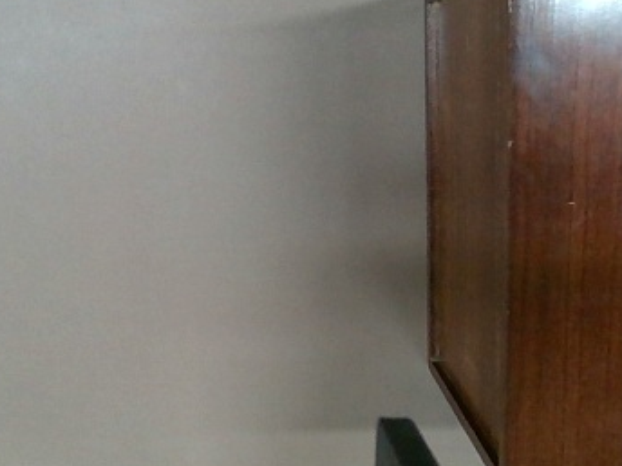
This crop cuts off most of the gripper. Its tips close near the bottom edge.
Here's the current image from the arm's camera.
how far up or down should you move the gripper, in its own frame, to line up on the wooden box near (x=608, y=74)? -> up by 11 cm
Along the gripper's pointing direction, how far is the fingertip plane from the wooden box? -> about 25 cm
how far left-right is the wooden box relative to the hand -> right by 24 cm
